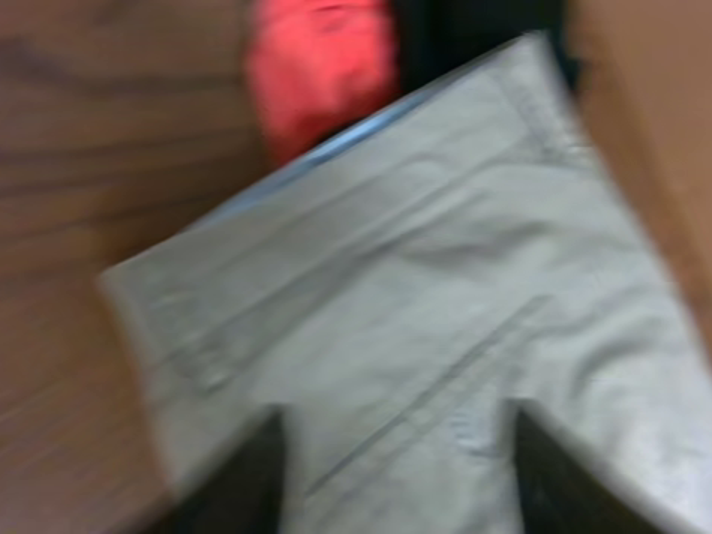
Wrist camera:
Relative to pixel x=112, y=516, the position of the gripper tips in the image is higher.
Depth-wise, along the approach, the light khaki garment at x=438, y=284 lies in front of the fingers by 12 centimeters.
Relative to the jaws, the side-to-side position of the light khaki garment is 2 centimeters right.
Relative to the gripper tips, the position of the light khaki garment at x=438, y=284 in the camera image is higher.
